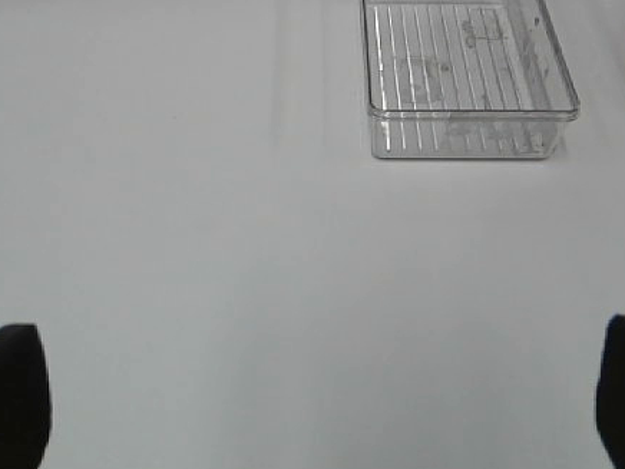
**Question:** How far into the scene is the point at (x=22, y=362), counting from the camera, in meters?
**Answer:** Estimated at 0.112 m.

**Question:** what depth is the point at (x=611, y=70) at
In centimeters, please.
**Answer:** 53.2 cm, roughly.

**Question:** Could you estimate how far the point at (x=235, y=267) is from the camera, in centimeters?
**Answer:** Around 42.2 cm.

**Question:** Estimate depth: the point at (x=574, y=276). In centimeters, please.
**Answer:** 42.1 cm or so.

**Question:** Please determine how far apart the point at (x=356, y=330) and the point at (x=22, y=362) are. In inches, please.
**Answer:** I'd say 11.6 in.

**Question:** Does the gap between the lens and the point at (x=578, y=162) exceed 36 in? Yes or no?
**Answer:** no

